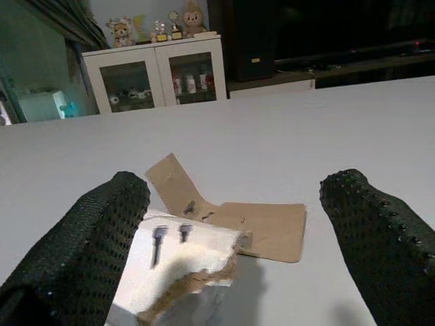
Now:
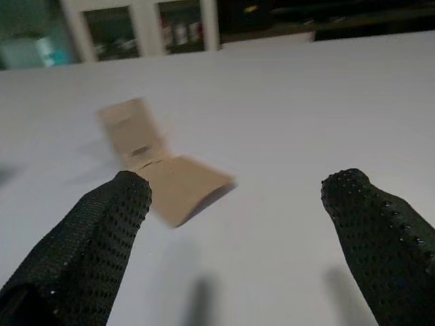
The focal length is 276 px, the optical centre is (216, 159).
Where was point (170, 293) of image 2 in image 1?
out of view
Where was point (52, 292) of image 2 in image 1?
on the gripper
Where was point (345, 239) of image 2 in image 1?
on the gripper
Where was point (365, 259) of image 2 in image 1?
on the gripper
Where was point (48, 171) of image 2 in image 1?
hidden
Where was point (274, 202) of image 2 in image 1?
hidden
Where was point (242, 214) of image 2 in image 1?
[319, 270]
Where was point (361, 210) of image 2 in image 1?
on the gripper
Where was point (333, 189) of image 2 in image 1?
on the gripper
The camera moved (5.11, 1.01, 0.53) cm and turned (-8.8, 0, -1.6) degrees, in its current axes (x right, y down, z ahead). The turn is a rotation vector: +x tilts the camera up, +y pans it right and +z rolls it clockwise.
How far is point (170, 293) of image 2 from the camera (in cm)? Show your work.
Same point in image 1: out of view, so can't triangulate
Depth ≈ 14.8 cm
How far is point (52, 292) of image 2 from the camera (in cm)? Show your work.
Same point in image 1: it moves with the camera, so can't triangulate
Depth ≈ 5.3 cm
